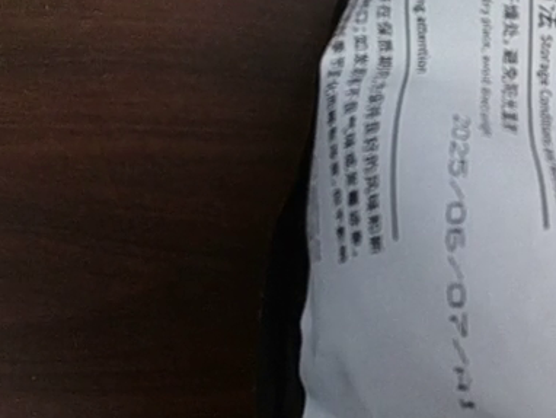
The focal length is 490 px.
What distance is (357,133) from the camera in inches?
3.68

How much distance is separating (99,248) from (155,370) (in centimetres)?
3.6

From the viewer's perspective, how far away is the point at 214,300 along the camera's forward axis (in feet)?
0.43

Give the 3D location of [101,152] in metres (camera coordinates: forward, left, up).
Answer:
(0.133, 0.050, 0.016)

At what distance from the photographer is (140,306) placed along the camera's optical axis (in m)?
0.13

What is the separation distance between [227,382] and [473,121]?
0.09 m

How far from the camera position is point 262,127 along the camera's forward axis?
0.14 m

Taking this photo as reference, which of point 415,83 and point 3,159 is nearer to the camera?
point 415,83

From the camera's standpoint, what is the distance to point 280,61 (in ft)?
0.48

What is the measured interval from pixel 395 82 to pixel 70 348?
0.10 m

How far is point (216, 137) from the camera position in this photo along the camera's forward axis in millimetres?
139

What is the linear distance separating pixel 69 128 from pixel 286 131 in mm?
63

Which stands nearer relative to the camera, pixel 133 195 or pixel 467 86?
pixel 467 86

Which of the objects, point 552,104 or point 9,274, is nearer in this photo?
point 552,104

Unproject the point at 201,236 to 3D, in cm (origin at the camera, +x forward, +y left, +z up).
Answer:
(13.4, 2.1, -0.7)

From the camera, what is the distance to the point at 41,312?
0.12 m

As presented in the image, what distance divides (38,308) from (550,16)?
0.460ft

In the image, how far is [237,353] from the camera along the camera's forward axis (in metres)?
0.13

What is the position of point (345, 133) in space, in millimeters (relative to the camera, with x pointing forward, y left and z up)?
(96, -13, 15)

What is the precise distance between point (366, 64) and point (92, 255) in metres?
0.09

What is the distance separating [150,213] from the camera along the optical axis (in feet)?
0.43
